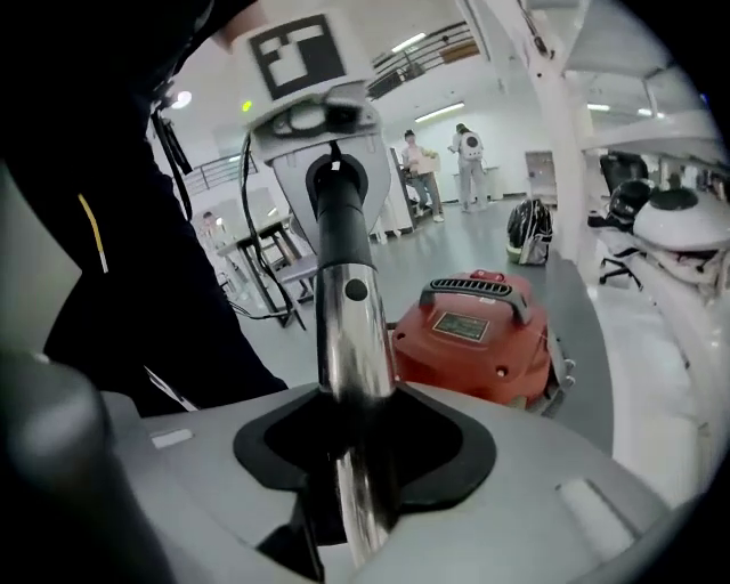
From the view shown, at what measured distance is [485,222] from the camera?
1935mm

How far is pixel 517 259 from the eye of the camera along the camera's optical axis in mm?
902

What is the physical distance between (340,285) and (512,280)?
11.24 inches

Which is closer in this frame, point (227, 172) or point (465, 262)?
point (465, 262)

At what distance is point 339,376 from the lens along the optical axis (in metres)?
0.083

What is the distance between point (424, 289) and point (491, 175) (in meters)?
4.780

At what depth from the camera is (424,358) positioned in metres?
0.170

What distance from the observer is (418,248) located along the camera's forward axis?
1964 mm

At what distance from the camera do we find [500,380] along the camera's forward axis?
0.385 feet

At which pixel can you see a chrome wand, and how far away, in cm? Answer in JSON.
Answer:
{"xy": [351, 332], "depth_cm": 9.0}

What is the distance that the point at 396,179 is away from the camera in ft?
7.252

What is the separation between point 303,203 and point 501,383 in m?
0.226

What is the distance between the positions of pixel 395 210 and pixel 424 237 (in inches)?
26.91

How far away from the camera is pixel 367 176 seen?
0.402ft

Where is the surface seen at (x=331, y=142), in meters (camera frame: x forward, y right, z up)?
(0.107, -0.027, 0.121)

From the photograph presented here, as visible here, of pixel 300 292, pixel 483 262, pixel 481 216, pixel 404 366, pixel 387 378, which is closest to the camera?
pixel 387 378

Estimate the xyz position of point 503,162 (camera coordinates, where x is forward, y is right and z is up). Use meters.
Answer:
(2.633, 3.109, 3.015)

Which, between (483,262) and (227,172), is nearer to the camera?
(483,262)
